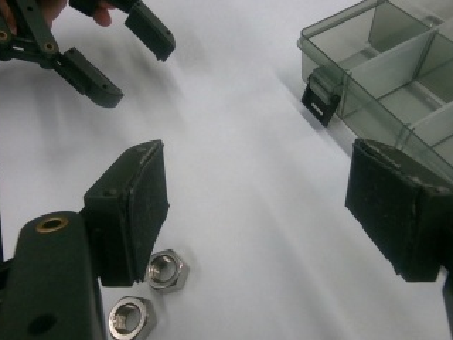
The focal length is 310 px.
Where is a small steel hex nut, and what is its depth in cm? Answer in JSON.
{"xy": [169, 268], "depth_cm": 16.9}
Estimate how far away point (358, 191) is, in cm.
9.7
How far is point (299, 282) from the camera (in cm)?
16.3
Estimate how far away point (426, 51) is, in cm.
19.5
